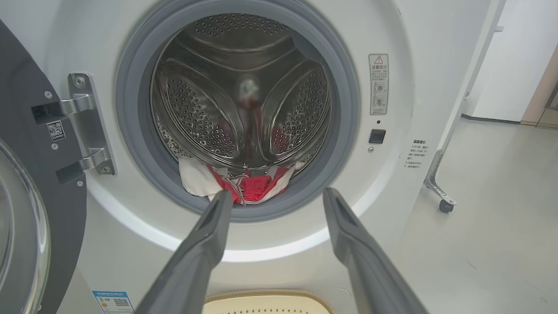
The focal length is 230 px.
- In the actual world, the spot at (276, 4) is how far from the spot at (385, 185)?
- About 293mm
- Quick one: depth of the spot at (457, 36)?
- About 289mm
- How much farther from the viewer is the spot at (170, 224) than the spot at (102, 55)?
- About 105mm
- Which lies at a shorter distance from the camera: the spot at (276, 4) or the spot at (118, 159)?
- The spot at (276, 4)
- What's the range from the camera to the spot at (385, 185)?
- About 367mm
